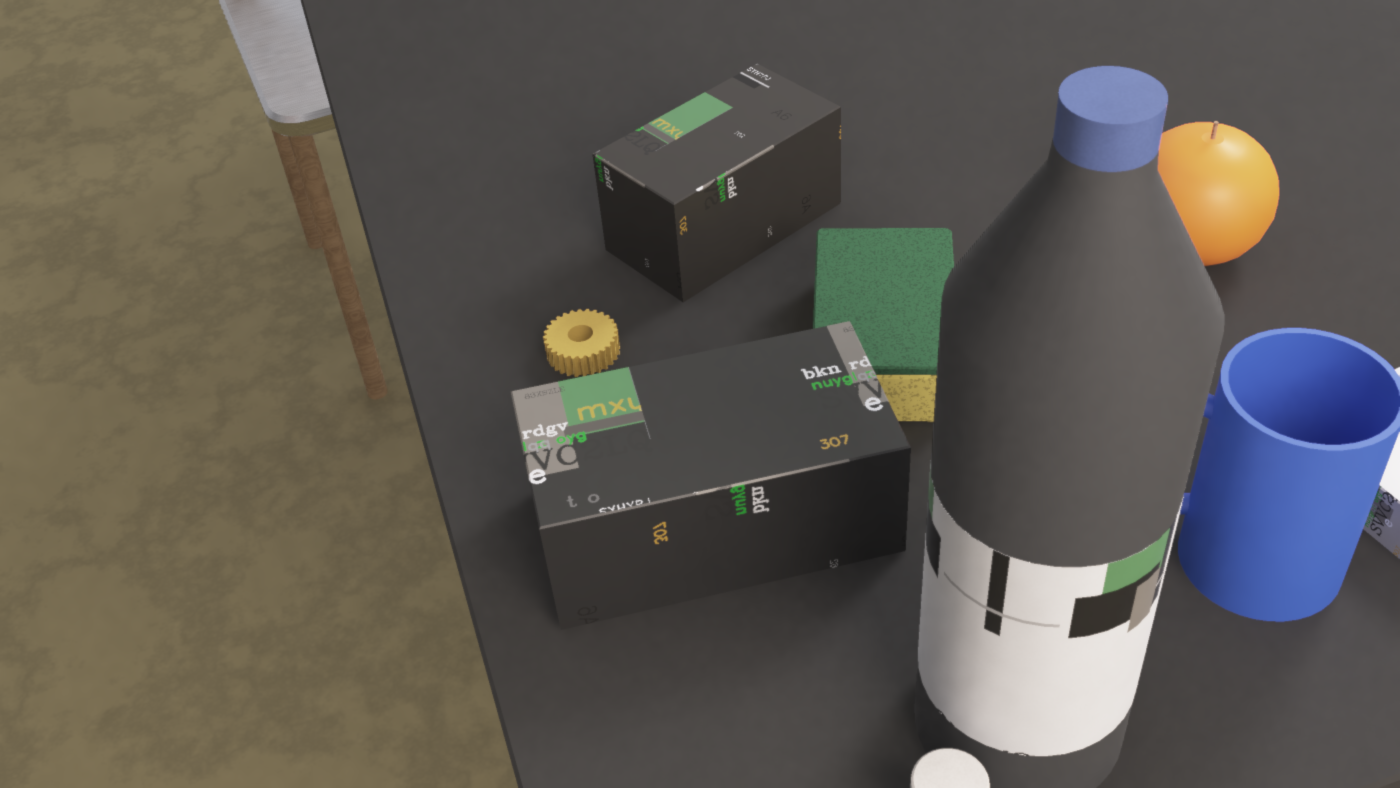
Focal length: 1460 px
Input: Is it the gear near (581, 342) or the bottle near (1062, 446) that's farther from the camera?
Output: The gear is the farther one.
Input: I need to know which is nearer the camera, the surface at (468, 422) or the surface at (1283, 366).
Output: I'd say the surface at (1283, 366).
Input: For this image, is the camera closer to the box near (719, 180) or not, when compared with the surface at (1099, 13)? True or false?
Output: true
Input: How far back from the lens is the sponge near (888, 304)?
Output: 30.2 inches.
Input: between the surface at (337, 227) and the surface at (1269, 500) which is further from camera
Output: I think the surface at (337, 227).
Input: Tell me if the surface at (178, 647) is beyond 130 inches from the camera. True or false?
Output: false
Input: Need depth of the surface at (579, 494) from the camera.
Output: 25.1 inches, roughly.
